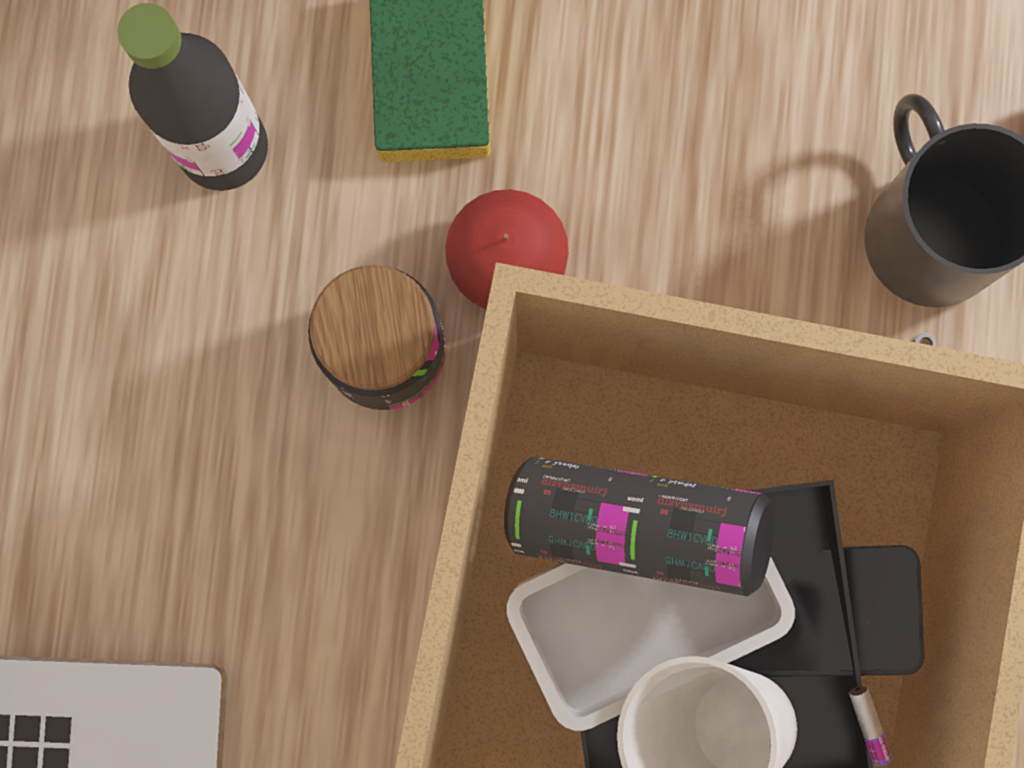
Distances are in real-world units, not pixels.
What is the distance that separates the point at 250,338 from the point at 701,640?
14.20 inches

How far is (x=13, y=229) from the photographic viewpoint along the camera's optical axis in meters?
1.134

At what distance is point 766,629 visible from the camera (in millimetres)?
926

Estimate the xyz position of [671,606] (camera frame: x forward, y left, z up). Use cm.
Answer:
(95.7, -8.7, -12.1)

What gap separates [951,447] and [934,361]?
19.7 cm

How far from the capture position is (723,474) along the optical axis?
1.108 metres

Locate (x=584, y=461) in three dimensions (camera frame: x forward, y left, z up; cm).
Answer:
(111.0, -4.6, -4.9)

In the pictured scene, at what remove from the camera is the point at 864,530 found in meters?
1.103

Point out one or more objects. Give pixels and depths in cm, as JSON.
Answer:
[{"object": "cup", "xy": [706, 720], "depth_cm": 98.0}, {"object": "tray", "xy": [632, 633], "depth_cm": 95.7}]

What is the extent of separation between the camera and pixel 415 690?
879mm

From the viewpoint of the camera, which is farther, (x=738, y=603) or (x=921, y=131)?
(x=921, y=131)

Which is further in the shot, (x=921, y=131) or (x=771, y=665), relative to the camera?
(x=921, y=131)

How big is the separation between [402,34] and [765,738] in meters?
0.488

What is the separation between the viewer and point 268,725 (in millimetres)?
1094

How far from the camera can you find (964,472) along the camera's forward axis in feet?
3.391

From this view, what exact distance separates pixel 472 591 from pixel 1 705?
29.9 centimetres

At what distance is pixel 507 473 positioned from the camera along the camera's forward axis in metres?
1.109

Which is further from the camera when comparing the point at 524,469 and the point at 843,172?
the point at 843,172
